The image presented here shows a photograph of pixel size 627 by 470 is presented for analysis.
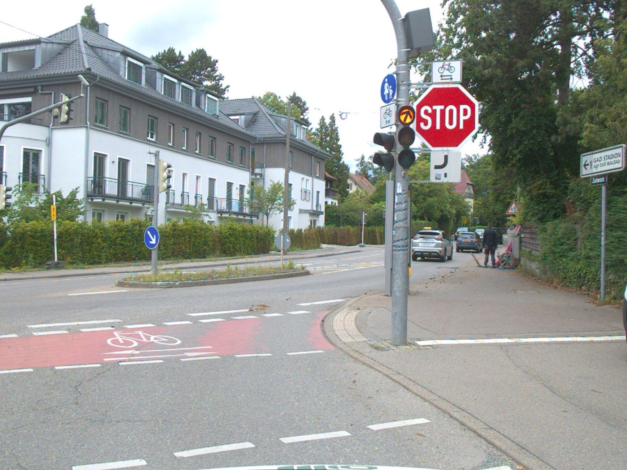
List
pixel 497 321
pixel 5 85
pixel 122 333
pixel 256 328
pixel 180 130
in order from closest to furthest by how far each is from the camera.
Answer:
1. pixel 122 333
2. pixel 256 328
3. pixel 497 321
4. pixel 5 85
5. pixel 180 130

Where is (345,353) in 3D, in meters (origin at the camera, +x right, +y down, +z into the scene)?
(0.42, 1.49, 8.35)

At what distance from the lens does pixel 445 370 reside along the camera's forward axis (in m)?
7.15

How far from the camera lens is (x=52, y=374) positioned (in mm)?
6638

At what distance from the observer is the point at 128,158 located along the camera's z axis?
125ft

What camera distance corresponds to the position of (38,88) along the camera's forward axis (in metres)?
36.1

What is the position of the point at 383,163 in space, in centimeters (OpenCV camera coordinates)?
(101, -98, 919)

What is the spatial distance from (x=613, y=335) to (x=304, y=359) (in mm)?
5077

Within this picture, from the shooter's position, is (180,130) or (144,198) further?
(180,130)

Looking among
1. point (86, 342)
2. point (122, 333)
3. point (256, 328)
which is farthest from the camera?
point (256, 328)

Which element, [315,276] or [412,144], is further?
[315,276]

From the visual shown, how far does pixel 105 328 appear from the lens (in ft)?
31.9

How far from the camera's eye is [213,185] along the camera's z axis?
158ft

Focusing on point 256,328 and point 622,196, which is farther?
point 622,196

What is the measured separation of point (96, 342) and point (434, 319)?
5.80 metres

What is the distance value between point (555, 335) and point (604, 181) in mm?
5298

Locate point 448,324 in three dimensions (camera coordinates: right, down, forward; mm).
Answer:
(2309, 1453, 10924)

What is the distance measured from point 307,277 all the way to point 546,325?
10795 millimetres

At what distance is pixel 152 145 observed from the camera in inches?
1593

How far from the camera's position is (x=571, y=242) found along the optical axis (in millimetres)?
16782

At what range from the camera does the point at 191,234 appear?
3334 centimetres

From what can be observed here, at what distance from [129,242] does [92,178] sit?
721 cm

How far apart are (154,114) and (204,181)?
7.16 m
